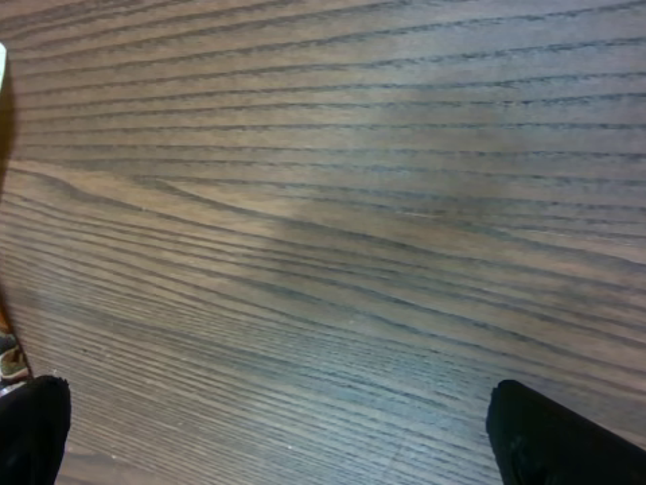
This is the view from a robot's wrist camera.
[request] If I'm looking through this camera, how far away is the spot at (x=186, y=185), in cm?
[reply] The depth is 18.8 cm.
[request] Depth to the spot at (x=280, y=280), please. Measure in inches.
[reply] 7.3 in, roughly.
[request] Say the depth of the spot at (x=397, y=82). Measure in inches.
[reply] Estimated at 6.2 in.
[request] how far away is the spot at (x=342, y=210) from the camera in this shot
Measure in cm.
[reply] 17.3 cm.
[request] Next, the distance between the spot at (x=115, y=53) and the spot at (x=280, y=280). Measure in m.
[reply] Around 0.124 m.
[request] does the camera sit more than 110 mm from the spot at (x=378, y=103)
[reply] Yes
